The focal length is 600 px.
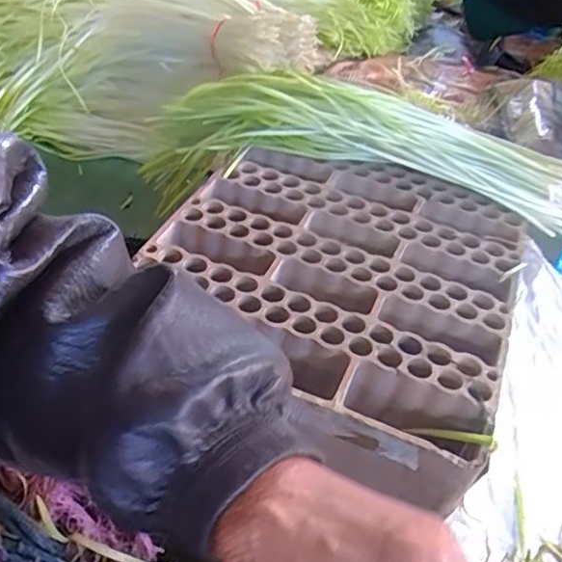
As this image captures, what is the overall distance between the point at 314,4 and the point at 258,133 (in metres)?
1.290

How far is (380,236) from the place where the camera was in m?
0.607

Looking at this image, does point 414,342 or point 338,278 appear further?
point 338,278

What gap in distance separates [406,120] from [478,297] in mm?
227

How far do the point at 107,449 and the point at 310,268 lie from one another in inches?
14.26

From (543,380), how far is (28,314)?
632 millimetres

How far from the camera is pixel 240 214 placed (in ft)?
1.957

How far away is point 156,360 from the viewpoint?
22.1 centimetres

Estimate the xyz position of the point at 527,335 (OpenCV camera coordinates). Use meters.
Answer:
(0.294, 0.066, 0.718)

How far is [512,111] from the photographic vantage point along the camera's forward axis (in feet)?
4.379

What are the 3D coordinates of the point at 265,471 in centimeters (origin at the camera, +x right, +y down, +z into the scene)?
(-0.6, 6.9, 21.3)

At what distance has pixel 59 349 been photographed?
236mm

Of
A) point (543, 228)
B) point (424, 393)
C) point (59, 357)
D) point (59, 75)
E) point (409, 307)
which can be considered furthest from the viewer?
point (59, 75)

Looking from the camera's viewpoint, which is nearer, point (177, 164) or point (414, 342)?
point (414, 342)

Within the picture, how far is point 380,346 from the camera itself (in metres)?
0.488

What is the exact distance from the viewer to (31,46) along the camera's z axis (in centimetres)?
98.0

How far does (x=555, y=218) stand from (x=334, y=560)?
1.958 ft

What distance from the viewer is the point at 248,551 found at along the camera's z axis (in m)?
0.198

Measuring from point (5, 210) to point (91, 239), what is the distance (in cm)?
4.0

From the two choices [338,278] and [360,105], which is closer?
[338,278]

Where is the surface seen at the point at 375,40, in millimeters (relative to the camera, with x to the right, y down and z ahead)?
(263, -669, 1705)

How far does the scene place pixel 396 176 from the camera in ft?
2.260

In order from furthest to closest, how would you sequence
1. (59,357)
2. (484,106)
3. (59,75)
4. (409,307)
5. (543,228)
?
(484,106)
(59,75)
(543,228)
(409,307)
(59,357)
